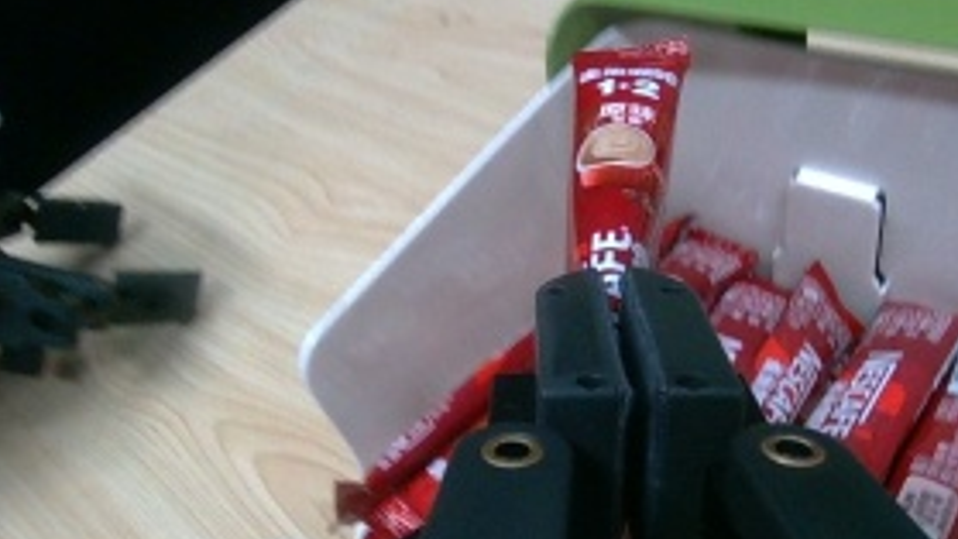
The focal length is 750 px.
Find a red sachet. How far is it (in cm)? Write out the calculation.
Location: (877, 396)
Endpoints: (853, 355), (930, 401)
Size in pixels = √((930 − 853)² + (401 − 355)²) = 90 px
True size ≈ 2.2 cm
Distance = focal length × true size ÷ size in pixels = 750 × 2.2 ÷ 90 = 18.3 cm
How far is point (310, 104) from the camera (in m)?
0.446
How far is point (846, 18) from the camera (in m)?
0.165
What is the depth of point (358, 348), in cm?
17.1
